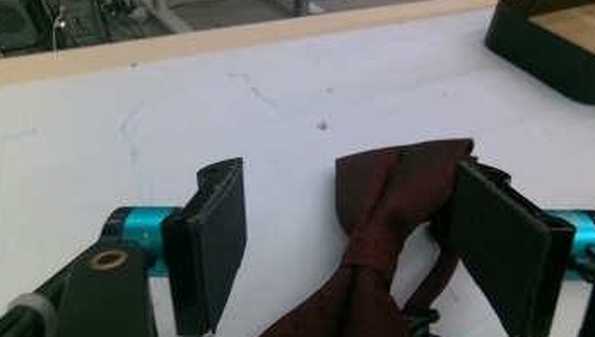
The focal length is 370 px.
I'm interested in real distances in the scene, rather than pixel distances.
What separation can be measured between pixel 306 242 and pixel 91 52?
0.20 metres

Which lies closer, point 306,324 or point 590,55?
point 306,324

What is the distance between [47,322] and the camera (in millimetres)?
62

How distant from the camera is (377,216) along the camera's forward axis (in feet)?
0.33

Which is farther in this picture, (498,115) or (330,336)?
(498,115)

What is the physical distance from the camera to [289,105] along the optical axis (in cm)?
20.2

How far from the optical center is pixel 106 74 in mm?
212

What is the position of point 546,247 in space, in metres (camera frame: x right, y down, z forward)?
(0.041, 0.013, 0.060)

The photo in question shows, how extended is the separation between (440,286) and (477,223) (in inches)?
2.16

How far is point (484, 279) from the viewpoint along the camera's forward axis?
7.9 centimetres

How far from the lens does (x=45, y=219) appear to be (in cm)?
14.0

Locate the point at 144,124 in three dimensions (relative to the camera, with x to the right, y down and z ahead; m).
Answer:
(-0.075, -0.022, 0.183)

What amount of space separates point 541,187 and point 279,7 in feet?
5.87

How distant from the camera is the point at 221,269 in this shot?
0.09m

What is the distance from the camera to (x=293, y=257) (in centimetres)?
13.5

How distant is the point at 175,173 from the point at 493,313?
13.4 cm

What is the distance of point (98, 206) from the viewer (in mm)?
146

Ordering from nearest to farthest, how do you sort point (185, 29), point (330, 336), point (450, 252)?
point (330, 336) → point (450, 252) → point (185, 29)

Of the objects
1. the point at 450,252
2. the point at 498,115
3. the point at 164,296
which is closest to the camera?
the point at 164,296

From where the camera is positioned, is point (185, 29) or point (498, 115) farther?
point (185, 29)

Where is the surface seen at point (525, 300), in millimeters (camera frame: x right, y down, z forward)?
(40, 23, 63)

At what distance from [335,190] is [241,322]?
61 millimetres
